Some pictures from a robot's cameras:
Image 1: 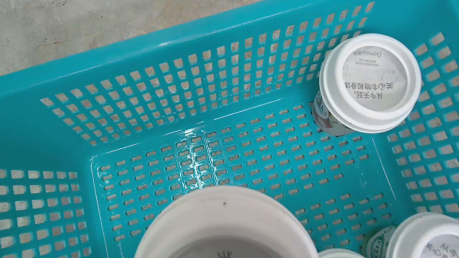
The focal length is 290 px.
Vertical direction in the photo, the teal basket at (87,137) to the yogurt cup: up.
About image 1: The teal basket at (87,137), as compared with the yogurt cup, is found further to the left in the image.
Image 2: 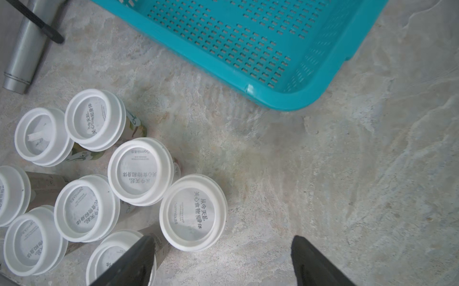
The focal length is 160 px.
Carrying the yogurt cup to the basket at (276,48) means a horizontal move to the right in the frame.
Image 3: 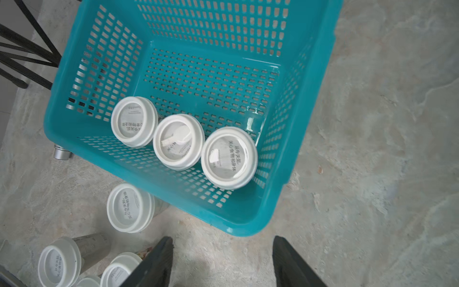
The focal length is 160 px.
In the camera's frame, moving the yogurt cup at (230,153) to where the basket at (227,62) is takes 1 mm left, 155 mm up and 92 mm forward.
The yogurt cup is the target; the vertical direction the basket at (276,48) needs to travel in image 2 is down.
